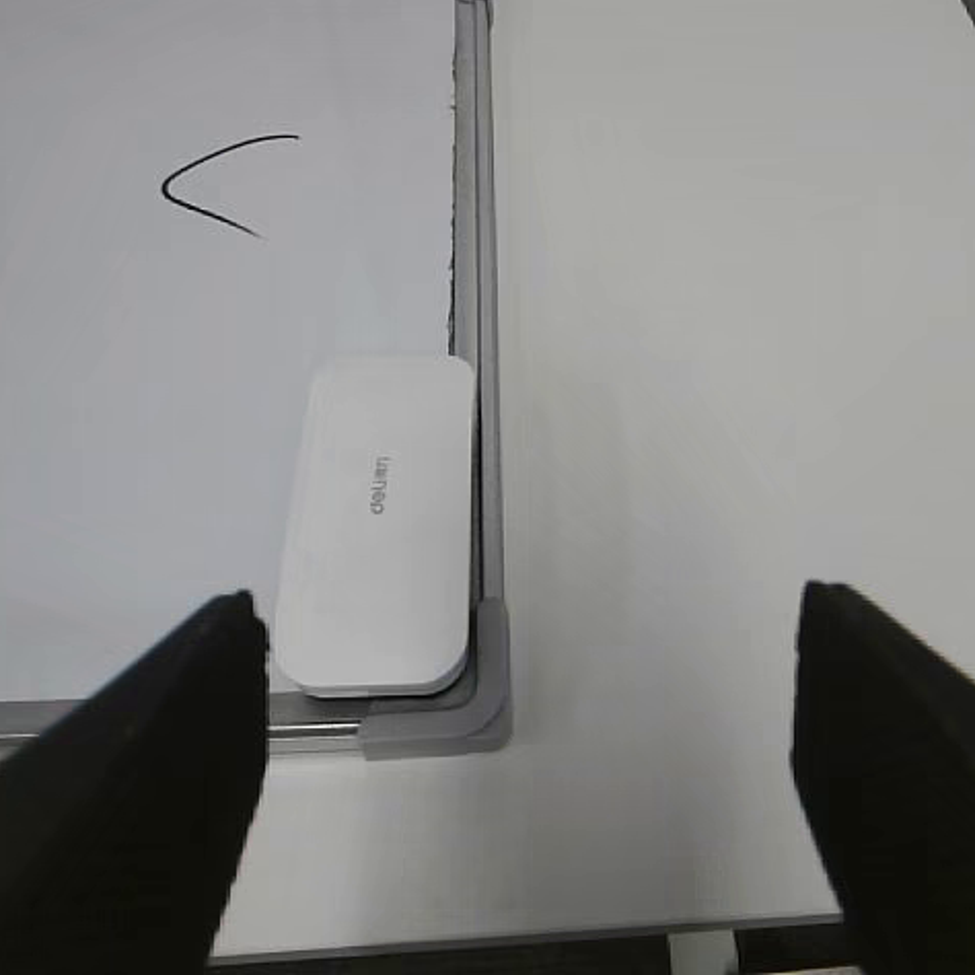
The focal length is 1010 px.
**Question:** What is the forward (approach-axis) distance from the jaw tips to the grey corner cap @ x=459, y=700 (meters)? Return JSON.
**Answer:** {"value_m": 0.155}

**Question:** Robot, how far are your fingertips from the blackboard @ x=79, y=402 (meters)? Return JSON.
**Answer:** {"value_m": 0.330}

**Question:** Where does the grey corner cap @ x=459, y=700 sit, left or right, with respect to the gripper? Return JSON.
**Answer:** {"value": "left"}

